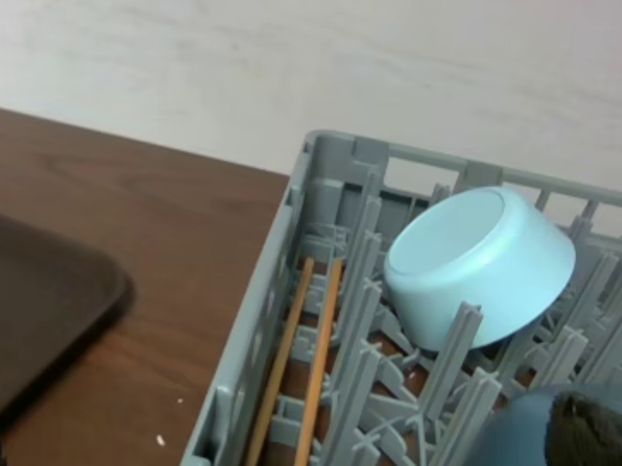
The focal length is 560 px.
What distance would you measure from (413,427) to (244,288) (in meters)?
0.169

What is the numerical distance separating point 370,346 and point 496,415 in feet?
0.192

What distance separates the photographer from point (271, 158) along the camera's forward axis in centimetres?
61.4

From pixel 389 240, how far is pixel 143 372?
257 mm

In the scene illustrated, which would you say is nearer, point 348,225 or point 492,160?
point 348,225

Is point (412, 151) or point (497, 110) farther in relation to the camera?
point (497, 110)

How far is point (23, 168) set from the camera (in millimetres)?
518

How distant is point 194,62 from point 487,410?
0.466 meters

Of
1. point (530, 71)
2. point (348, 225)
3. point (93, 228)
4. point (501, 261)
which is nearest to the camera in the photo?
point (501, 261)

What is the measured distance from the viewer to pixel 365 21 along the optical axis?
1.776 feet

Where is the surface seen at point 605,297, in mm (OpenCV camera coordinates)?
(241, 53, 478)

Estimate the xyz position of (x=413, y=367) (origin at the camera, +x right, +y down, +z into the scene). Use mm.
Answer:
(66, 87, 367)

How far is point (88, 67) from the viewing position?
1.962 ft

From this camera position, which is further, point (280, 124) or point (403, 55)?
point (280, 124)

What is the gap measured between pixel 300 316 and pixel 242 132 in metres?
0.279

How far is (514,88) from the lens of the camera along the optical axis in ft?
1.804

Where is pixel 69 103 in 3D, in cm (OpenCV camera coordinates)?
(-27.9, -15.0, 62.0)

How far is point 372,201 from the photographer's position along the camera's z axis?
46.1cm

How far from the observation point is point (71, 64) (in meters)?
0.599

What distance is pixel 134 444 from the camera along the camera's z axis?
28.2 centimetres

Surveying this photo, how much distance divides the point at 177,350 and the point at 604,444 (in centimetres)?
30.4

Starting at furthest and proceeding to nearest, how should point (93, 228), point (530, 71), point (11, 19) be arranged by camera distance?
point (11, 19) → point (530, 71) → point (93, 228)

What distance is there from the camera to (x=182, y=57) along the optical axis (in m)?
0.579
